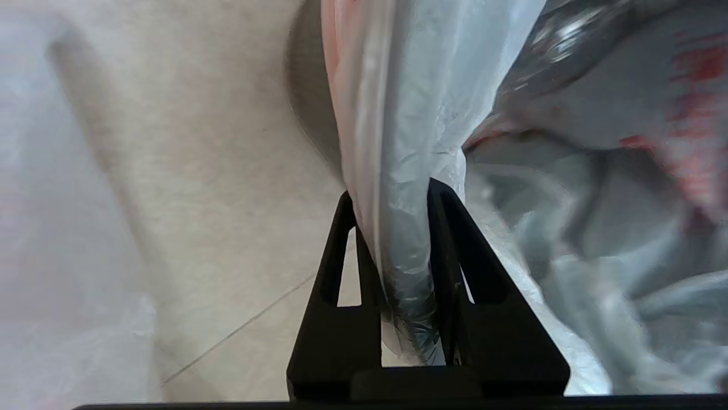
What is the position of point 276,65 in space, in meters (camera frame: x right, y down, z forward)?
(-0.082, -0.133, 0.344)

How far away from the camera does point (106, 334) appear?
0.909 feet

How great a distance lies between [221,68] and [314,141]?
0.352ft

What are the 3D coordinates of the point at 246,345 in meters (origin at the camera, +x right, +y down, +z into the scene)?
(-0.132, 0.154, 0.416)

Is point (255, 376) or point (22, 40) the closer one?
point (22, 40)

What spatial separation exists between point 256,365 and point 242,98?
297 millimetres

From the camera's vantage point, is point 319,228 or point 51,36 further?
point 319,228

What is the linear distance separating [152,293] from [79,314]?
93mm

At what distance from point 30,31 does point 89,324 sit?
217 millimetres

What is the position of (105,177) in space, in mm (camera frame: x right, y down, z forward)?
(-220, -27, 315)

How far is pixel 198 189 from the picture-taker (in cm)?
35.0

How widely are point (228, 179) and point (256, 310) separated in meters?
0.148

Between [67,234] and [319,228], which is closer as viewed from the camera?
[67,234]

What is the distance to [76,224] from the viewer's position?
0.269 meters

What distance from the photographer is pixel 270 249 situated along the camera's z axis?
39.6 centimetres

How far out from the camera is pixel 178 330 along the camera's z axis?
0.377 m

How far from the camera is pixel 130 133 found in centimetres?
31.6

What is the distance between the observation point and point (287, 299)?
42.1 cm

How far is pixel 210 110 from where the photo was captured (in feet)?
1.111

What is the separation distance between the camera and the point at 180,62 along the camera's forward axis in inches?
12.56

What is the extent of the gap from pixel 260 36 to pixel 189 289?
0.824 feet
